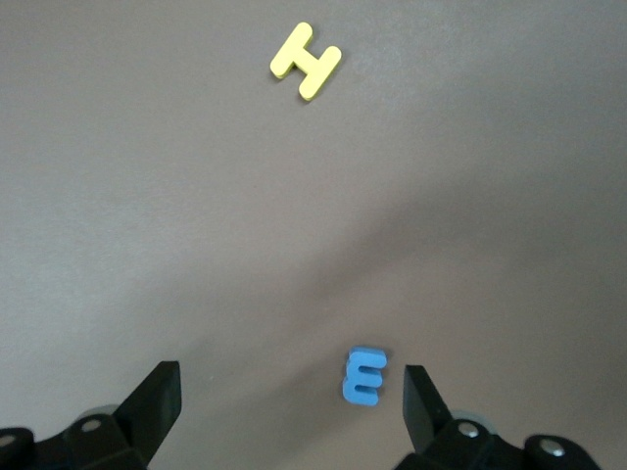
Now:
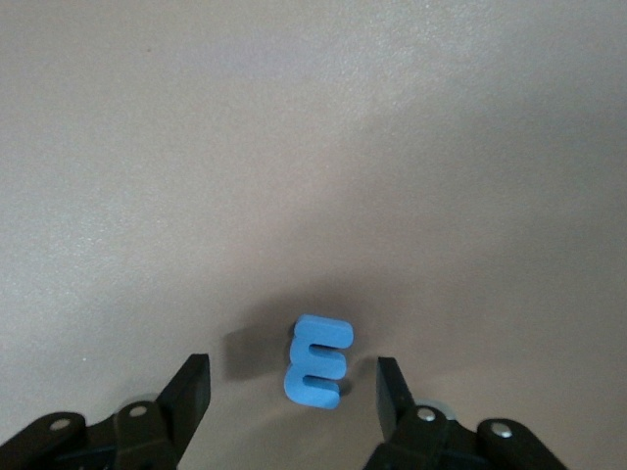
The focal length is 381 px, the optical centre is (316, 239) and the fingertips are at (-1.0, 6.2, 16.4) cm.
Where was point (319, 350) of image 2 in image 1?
[365, 369]
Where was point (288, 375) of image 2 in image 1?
[345, 385]
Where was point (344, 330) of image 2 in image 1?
[381, 357]
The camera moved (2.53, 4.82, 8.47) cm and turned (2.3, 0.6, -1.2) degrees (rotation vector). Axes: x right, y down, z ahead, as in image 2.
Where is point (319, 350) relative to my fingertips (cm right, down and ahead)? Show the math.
Same point in image 1: (365, 369)
Lens distortion: small
With the camera's turn undone = (365, 369) rotated by (-2.3, -0.6, 1.2) degrees = (359, 387)
Shift in x = 359 - 319 = 40 px
Pixels from centre = 359 - 316 = 43 px
Depth = (focal length * move right - pixels from centre * move ahead) / shift = (381 * 2.53 - 43 * 8.47) / 40 = (963.93 - 364.21) / 40 = 599.72 / 40 = 15.0 cm
Right of the camera = (x - centre x) * depth / focal length = (319 - 316) * 15.0 / 381 = 0.1 cm
Down from the camera = (y - centre y) * depth / focal length = (350 - 239) * 15.0 / 381 = 4.4 cm
Offset = (right, down, depth) - fingertips = (0.1, 4.4, 15.0) - (-1.0, 6.2, 16.4) = (1.1, -1.8, -1.4) cm
Between the fingers? no
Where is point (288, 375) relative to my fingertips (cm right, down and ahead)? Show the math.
Same point in image 1: (345, 385)
Lens distortion: small
With the camera's turn undone = (345, 385) rotated by (-2.3, -0.6, 1.2) degrees = (338, 403)
Shift in x = 338 - 288 = 50 px
Pixels from centre = 338 - 316 = 22 px
Depth = (focal length * move right - pixels from centre * move ahead) / shift = (381 * 2.53 - 22 * 8.47) / 50 = (963.93 - 186.34) / 50 = 777.59 / 50 = 15.6 cm
Right of the camera = (x - centre x) * depth / focal length = (288 - 316) * 15.6 / 381 = -1.1 cm
Down from the camera = (y - centre y) * depth / focal length = (375 - 239) * 15.6 / 381 = 5.6 cm
Offset = (right, down, depth) - fingertips = (-1.1, 5.6, 15.6) - (-1.0, 6.2, 16.4) = (-0.1, -0.6, -0.8) cm
Between the fingers? yes
